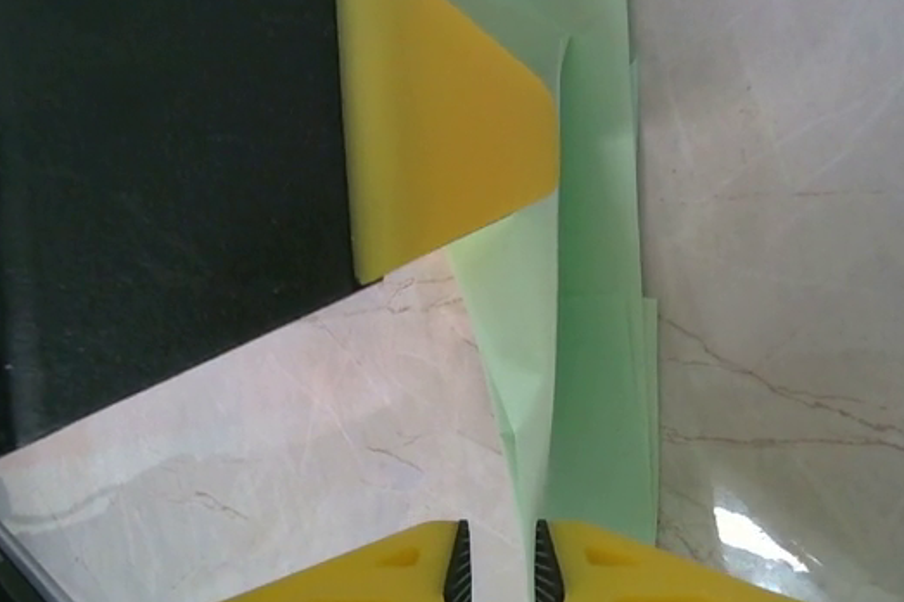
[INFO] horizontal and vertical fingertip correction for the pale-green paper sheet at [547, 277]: 8 mm right, then 21 mm up
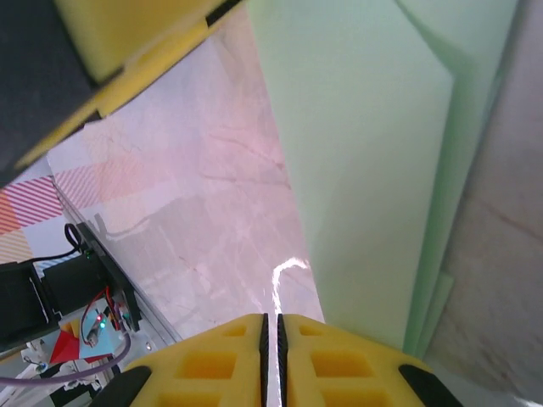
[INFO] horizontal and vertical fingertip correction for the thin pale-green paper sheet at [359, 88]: 18 mm right, then 64 mm up
